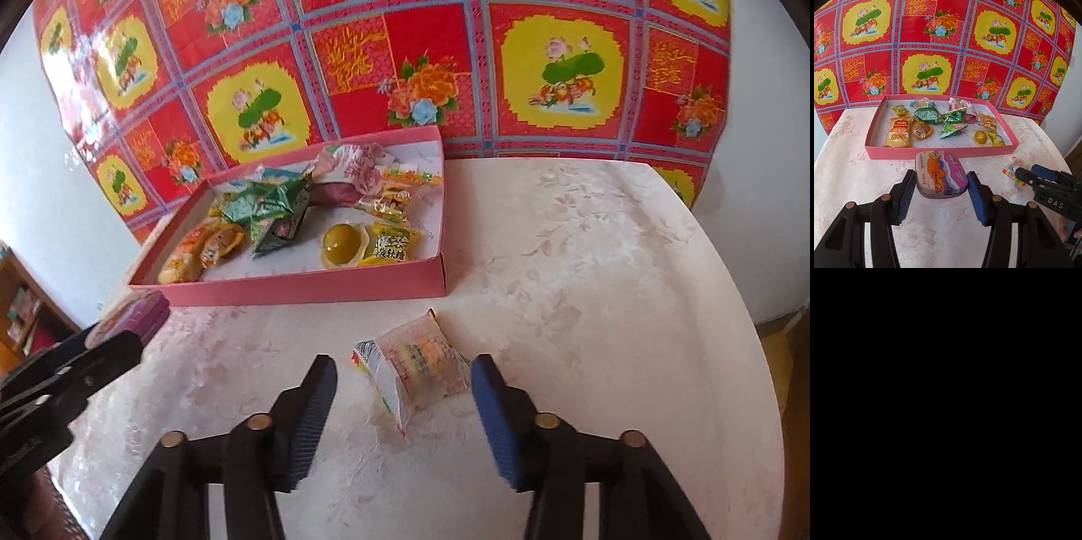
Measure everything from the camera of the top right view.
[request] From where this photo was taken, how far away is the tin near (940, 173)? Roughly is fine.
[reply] ~11 cm
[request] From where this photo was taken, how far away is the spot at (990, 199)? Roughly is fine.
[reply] ~7 cm
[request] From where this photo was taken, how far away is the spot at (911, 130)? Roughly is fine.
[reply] ~22 cm
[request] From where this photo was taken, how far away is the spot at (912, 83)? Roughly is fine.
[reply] ~28 cm
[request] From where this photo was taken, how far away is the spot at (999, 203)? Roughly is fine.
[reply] ~7 cm
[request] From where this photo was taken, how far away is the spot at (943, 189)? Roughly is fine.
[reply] ~10 cm
